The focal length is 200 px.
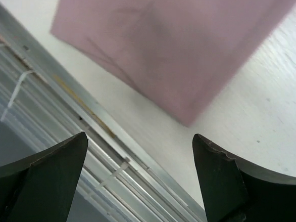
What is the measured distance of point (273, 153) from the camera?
195mm

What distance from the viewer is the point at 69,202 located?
116mm

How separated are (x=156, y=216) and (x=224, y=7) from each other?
0.26 meters

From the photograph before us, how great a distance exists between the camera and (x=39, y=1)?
0.20m

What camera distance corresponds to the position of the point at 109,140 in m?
0.26

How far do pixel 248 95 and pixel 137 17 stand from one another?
12.6 cm

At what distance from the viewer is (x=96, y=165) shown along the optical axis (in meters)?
0.27

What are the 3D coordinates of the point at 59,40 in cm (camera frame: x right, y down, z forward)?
(-9.5, -7.5, 21.4)

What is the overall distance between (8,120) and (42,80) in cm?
8.6

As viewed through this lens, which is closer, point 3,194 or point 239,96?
point 3,194

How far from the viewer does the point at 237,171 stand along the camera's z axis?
79 millimetres

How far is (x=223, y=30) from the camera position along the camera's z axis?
17.1 cm

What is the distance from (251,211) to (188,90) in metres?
0.14

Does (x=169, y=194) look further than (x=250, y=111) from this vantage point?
Yes

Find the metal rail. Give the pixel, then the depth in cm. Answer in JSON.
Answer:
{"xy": [62, 123], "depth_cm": 25.8}

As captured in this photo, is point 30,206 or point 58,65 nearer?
point 30,206

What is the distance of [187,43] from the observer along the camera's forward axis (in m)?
0.18

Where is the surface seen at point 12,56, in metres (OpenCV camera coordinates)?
(-0.169, -0.068, 0.245)
